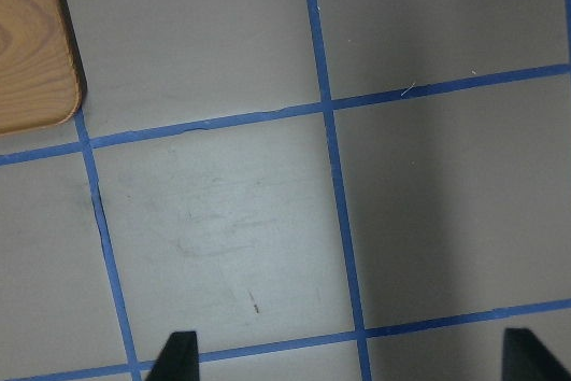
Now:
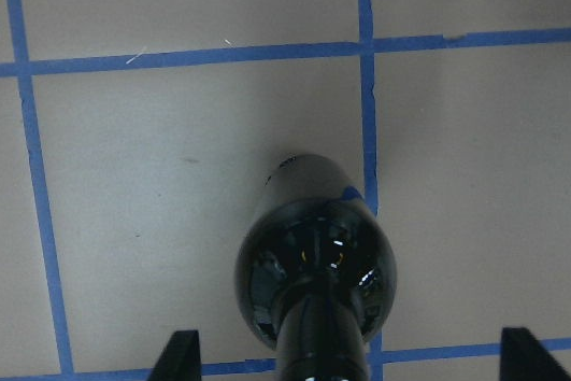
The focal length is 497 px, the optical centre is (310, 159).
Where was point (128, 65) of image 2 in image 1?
[403, 96]
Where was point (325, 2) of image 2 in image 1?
[543, 37]
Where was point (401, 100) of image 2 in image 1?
out of view
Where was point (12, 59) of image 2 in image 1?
[319, 100]
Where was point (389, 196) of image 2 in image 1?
out of view
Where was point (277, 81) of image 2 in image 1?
[511, 97]
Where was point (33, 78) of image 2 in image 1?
[335, 112]
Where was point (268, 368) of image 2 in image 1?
[510, 315]
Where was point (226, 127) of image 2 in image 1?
[474, 134]
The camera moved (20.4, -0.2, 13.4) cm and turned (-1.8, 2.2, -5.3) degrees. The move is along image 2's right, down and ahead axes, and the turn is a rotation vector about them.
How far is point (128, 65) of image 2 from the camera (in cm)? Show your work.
Match in image 1: (403, 96)
Lens distortion: small
Corrected for the turn = (403, 96) rotated by (1.8, -2.2, 5.3) degrees = (390, 89)
Shift in x = 390 - 128 = 262 px
Pixels from centre = 390 - 310 = 80 px
Depth = (focal length · move right - pixels from centre · move ahead) / shift = (497 · 20.4 - 80 · 13.4) / 262 = (10138.8 - 1072) / 262 = 9066.8 / 262 = 34.6 cm
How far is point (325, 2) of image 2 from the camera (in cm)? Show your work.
Match in image 1: (543, 37)
Lens distortion: small
Corrected for the turn = (543, 37) rotated by (1.8, -2.2, 5.3) degrees = (533, 44)
Shift in x = 533 - 325 = 208 px
Pixels from centre = 533 - 310 = 223 px
Depth = (focal length · move right - pixels from centre · move ahead) / shift = (497 · 20.4 - 223 · 13.4) / 208 = (10138.8 - 2988.2) / 208 = 7150.6 / 208 = 34.4 cm
